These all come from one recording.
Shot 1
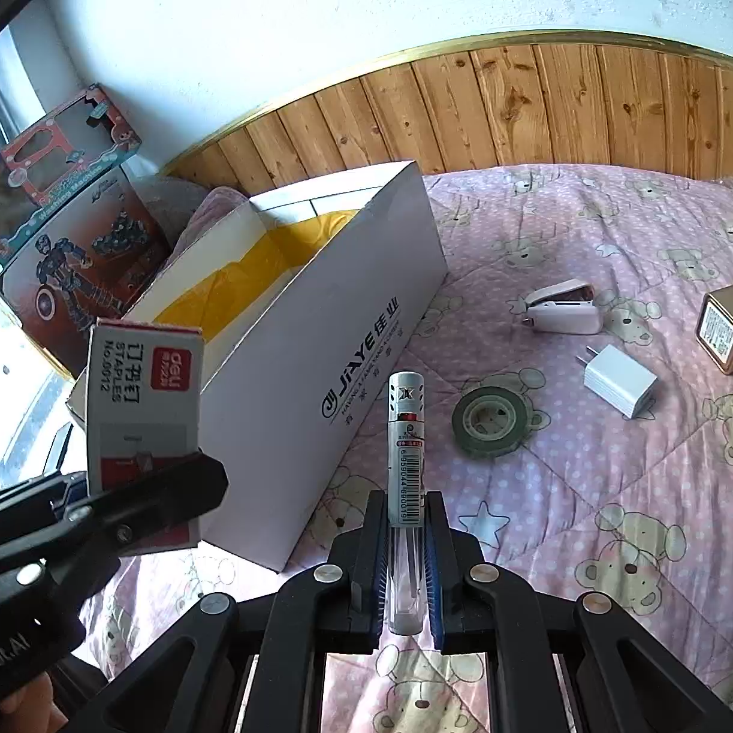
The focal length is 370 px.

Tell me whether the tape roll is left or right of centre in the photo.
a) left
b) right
b
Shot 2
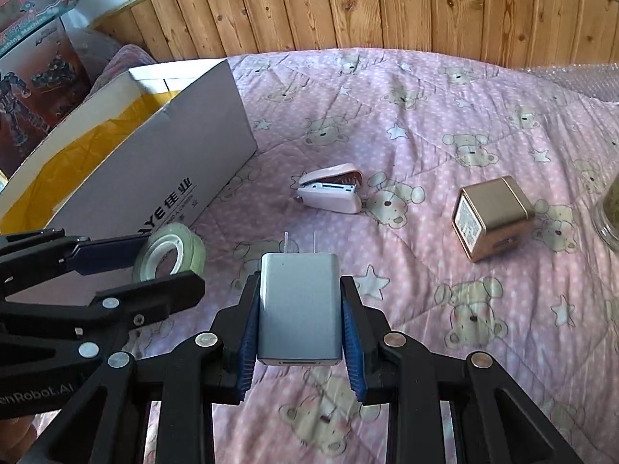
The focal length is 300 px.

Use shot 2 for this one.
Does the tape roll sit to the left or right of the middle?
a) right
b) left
b
